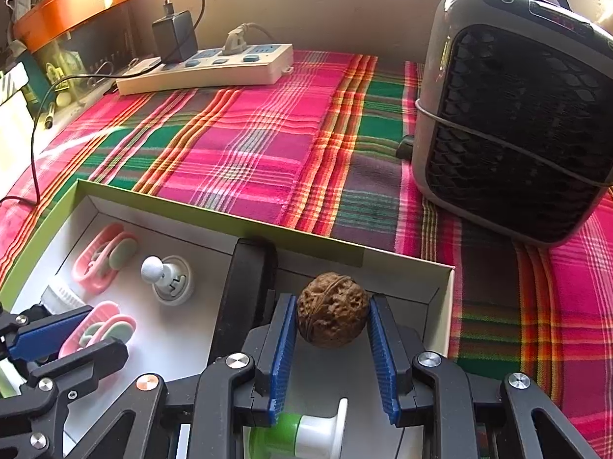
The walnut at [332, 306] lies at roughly 10.7 cm from the camera.
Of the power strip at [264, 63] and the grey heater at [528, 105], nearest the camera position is the grey heater.
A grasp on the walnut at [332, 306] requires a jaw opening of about 2.7 cm.
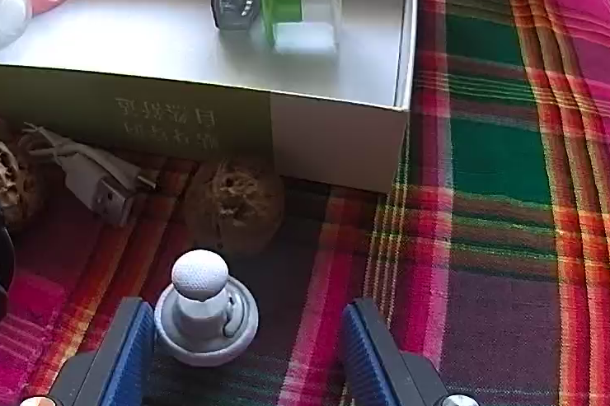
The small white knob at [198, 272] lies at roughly 10.8 cm from the camera.
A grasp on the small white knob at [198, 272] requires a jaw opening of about 1.2 cm.
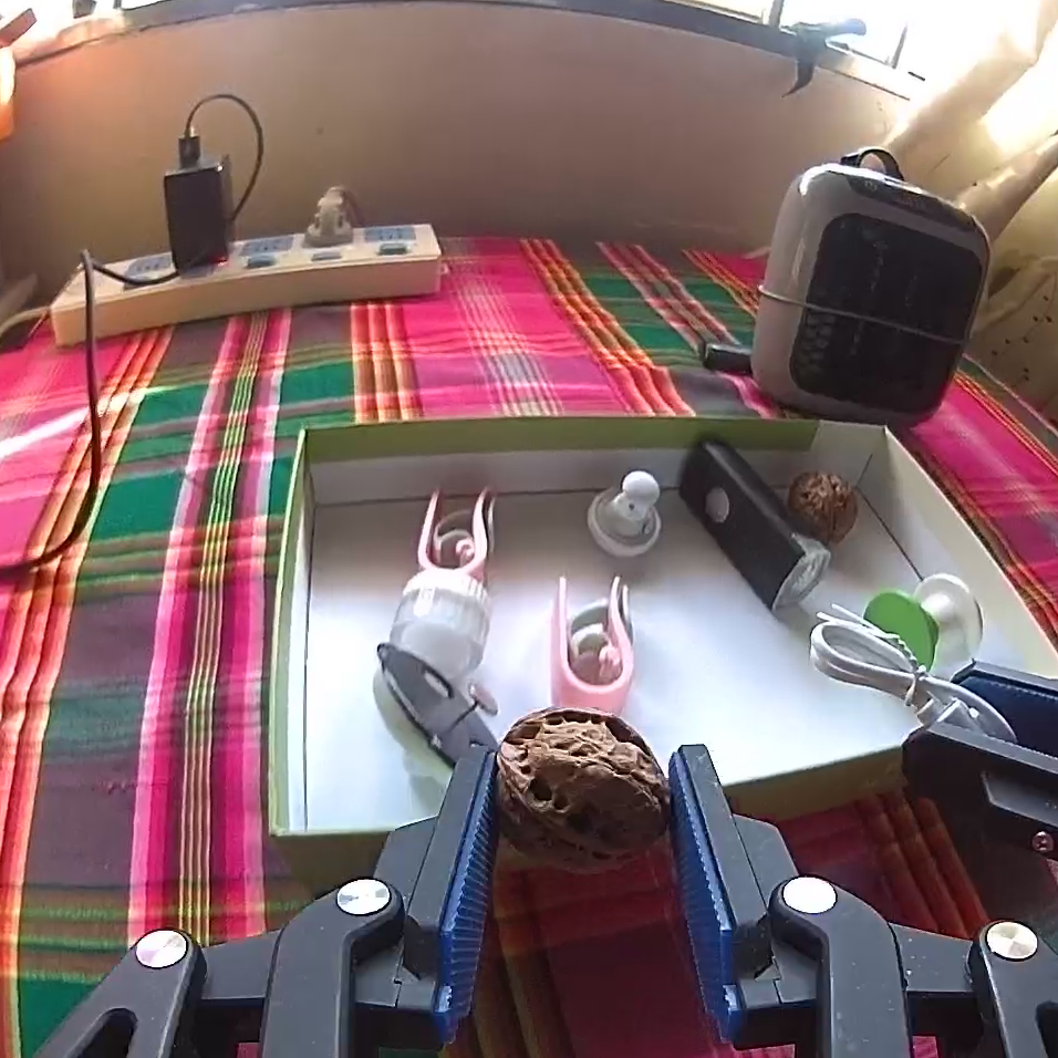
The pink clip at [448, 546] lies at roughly 21.5 cm from the camera.
